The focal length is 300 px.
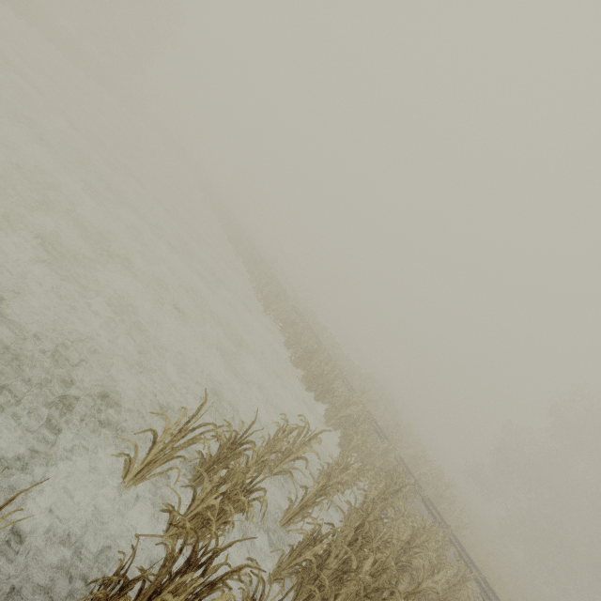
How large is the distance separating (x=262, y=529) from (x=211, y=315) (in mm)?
7983

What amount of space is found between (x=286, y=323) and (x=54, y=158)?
1299 centimetres

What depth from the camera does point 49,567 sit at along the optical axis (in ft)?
9.68

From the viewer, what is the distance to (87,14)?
30.3 meters

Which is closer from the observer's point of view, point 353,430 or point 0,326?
point 0,326

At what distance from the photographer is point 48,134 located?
468 inches

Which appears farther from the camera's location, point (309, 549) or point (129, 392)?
point (129, 392)

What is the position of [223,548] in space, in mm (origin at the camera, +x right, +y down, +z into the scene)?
(-686, 2200, 2662)

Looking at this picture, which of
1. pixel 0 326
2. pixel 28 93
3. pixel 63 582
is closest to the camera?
pixel 63 582

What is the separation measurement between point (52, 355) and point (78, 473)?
2024mm

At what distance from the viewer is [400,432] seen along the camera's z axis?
19.3 metres

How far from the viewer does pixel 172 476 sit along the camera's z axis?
489 cm

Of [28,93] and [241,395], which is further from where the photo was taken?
[28,93]

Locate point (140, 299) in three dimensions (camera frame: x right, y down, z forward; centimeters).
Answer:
(-452, -4, 848)

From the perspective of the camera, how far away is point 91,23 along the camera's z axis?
97.3 ft

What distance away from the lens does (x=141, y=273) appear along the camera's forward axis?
9750 millimetres

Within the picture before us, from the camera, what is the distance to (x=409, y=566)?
6188 mm

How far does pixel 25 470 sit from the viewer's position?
3385 mm

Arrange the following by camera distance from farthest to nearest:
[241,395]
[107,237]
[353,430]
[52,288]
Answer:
[353,430] > [107,237] > [241,395] > [52,288]

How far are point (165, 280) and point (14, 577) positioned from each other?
916 cm

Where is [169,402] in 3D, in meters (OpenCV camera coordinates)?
(-2.70, 2.10, 6.20)
